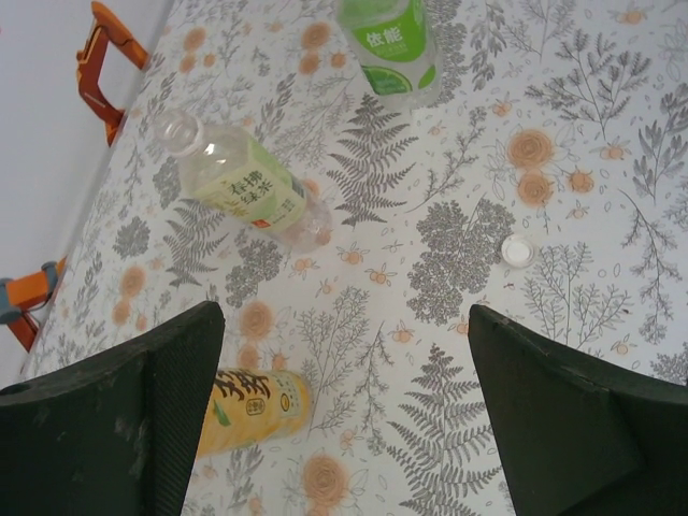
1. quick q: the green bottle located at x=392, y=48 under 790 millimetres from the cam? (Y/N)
Y
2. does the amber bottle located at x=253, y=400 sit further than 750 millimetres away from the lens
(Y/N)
N
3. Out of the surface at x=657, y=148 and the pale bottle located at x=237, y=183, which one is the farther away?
the surface at x=657, y=148
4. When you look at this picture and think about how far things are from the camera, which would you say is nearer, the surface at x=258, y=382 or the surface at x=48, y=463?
the surface at x=48, y=463
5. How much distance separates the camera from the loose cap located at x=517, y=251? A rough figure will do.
about 378 millimetres
